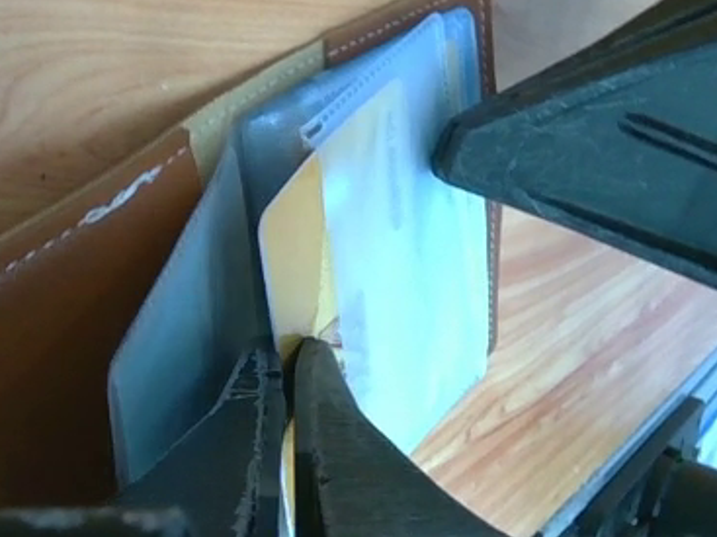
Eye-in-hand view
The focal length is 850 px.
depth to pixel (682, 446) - 518 millimetres
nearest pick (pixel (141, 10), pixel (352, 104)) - Pixel (141, 10)
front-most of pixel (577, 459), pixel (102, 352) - Pixel (102, 352)
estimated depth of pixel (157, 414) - 120 millimetres
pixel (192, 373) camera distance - 128 millimetres
